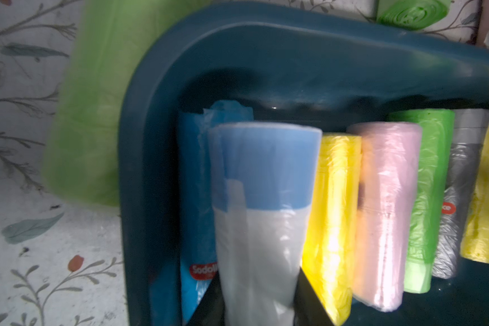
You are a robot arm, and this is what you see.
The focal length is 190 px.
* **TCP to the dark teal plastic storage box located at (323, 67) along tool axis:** 6 cm.
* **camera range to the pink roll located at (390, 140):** 13 cm.
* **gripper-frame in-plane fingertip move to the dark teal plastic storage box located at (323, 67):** Right by 4 cm; up by 8 cm.
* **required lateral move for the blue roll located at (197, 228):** Left.
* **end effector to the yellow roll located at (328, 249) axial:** 3 cm.
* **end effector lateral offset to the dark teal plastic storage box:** Right by 4 cm.
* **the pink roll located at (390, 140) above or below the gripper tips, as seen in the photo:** Above.
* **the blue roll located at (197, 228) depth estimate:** 10 cm.
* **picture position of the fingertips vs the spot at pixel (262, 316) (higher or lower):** Higher.
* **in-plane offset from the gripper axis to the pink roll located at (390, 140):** Right by 9 cm; up by 4 cm.
